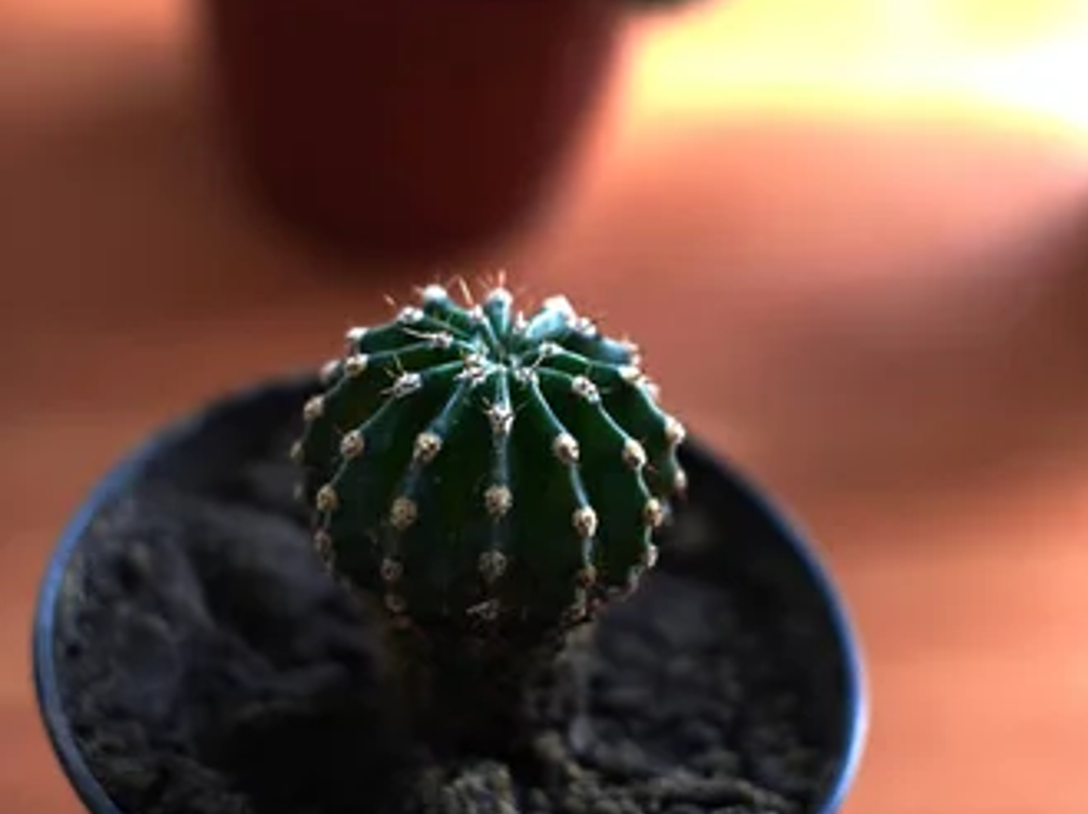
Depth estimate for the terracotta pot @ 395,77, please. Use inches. approximately 19.1 in
